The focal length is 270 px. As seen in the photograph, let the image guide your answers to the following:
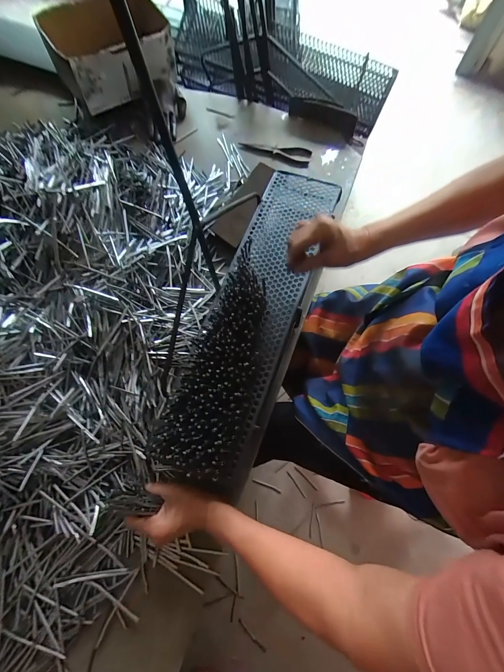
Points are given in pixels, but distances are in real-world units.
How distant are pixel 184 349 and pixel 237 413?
0.200 m

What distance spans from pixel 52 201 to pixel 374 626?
78.0cm

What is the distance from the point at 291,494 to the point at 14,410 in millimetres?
783

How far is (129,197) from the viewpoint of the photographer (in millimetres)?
613

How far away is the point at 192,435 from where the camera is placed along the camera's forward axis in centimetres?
37.0

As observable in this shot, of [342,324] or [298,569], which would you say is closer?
[298,569]

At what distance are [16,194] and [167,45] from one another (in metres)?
0.570

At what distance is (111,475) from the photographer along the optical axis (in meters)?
0.453

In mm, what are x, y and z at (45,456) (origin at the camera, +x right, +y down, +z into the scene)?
(-342, 203, 450)

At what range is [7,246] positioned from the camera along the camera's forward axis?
0.555 m

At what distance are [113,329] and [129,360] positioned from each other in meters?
0.065

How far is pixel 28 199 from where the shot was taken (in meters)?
0.558

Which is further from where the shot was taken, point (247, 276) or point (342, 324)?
point (342, 324)

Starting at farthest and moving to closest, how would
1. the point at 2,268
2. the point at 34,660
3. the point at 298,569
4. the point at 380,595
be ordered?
the point at 2,268 > the point at 34,660 > the point at 298,569 > the point at 380,595

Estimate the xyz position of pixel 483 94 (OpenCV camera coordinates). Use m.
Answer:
(1.409, -1.453, 1.713)

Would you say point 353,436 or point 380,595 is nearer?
point 380,595

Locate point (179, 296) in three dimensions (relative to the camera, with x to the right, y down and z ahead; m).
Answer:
(-0.151, -0.081, 0.583)

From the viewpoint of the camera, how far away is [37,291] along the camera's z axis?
532mm

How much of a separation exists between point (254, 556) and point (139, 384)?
0.333 metres

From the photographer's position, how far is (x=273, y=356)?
446 millimetres

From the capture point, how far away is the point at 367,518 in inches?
32.42

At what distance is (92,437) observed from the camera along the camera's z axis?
0.461m

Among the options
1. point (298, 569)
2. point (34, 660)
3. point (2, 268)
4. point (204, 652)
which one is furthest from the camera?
point (204, 652)
